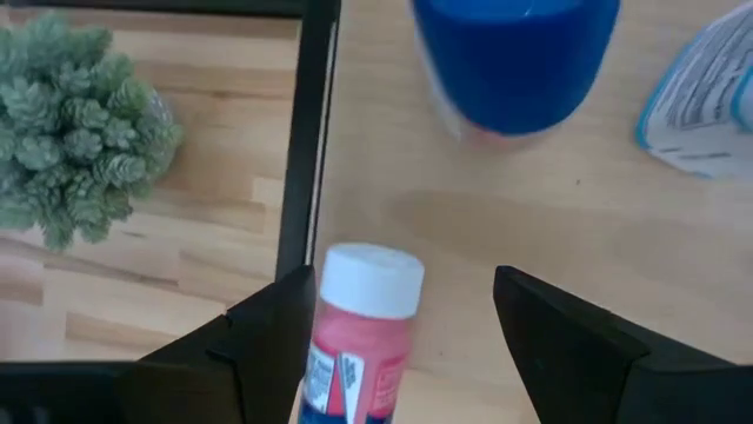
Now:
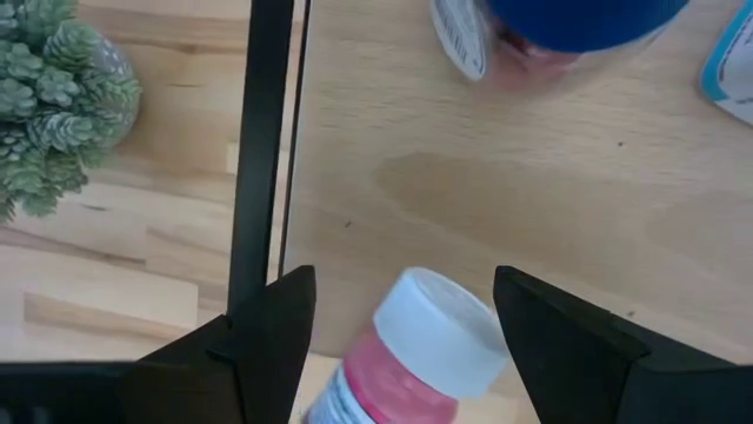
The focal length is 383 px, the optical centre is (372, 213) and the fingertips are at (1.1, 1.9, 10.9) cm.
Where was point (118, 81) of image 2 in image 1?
[166, 127]
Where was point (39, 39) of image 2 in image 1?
[105, 94]
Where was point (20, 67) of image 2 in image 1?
[92, 119]
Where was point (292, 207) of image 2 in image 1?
[321, 232]
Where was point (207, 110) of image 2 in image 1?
[236, 148]
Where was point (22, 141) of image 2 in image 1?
[88, 179]
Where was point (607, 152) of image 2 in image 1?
[569, 189]
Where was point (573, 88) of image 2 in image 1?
[537, 140]
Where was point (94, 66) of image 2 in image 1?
[145, 114]
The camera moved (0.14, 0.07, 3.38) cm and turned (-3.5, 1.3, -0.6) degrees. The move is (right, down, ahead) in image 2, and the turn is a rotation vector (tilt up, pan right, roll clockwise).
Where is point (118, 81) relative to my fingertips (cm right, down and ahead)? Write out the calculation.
Same point in image 1: (166, 127)
Lens distortion: small
With the camera's turn undone = (166, 127) rotated by (3.5, -1.3, 0.6) degrees = (152, 99)
Parallax in x = 152 - 118 = 34 px
Pixels from centre = 152 - 372 = -220 px
Depth = (focal length × move right - pixels from centre × move ahead) / parallax = (383 × 0.14 - (-220) × 3.38) / 34 = (53.62 - (-743.6)) / 34 = 797.22 / 34 = 23.4 cm
Right of the camera ≈ -15.7 cm
Down from the camera ≈ -8.2 cm
From the fingertips = (right, down, depth) - fingertips = (-15.7, -8.2, 23.4) - (1.1, 1.9, 10.9) = (-16.8, -10.1, 12.5) cm
Would closing now pinch that exact spot? no
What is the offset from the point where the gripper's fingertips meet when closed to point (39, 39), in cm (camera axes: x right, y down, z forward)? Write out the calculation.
Same point in image 1: (105, 94)
Lens distortion: small
With the camera's turn undone = (105, 94) rotated by (3.5, -1.3, 0.6) degrees = (87, 63)
Parallax in x = 87 - 39 = 48 px
Pixels from centre = 87 - 372 = -285 px
Depth = (focal length × move right - pixels from centre × move ahead) / parallax = (383 × 0.14 - (-285) × 3.38) / 48 = (53.62 - (-963.3)) / 48 = 1016.92 / 48 = 21.2 cm
Right of the camera ≈ -18.6 cm
Down from the camera ≈ -9.8 cm
From the fingertips = (right, down, depth) - fingertips = (-18.6, -9.8, 21.2) - (1.1, 1.9, 10.9) = (-19.7, -11.7, 10.3) cm
Would closing now pinch that exact spot? no
